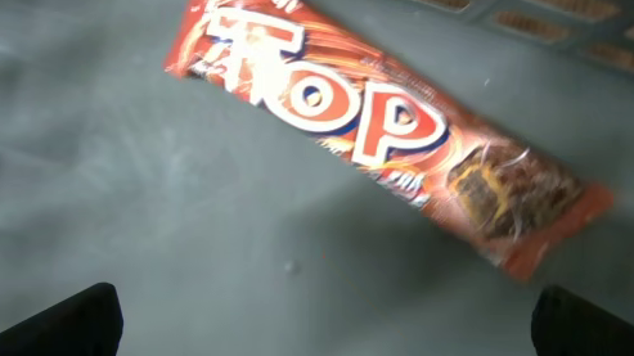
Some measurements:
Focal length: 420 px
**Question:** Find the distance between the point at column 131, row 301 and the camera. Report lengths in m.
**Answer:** 0.180

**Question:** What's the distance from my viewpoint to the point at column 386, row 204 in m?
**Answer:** 0.177

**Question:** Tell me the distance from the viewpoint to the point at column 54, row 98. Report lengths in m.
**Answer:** 0.168

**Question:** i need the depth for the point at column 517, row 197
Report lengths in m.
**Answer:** 0.161

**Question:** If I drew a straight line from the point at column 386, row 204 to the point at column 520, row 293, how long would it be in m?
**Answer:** 0.073

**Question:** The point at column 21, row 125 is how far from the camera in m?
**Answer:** 0.169

